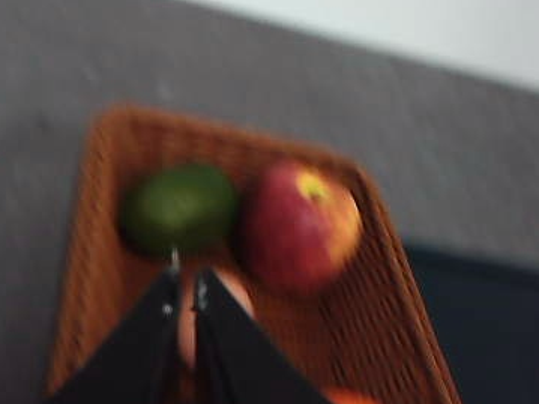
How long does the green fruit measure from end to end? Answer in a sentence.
It measures roughly 7.1 centimetres.

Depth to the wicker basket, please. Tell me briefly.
39.3 centimetres.

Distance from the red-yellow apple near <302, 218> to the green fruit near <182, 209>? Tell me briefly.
Roughly 6.9 centimetres in a straight line.

